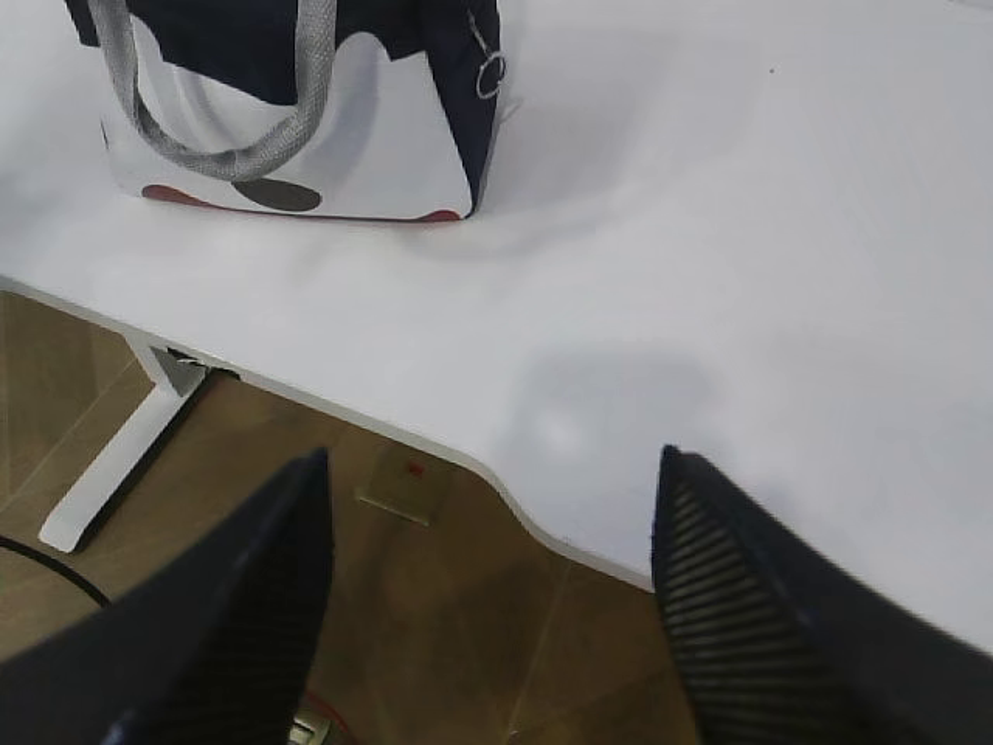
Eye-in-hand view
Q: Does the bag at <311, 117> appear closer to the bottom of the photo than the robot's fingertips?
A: no
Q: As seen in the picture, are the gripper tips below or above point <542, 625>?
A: above
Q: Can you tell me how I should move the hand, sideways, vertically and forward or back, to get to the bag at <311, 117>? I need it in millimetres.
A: left by 79 mm, up by 22 mm and forward by 268 mm
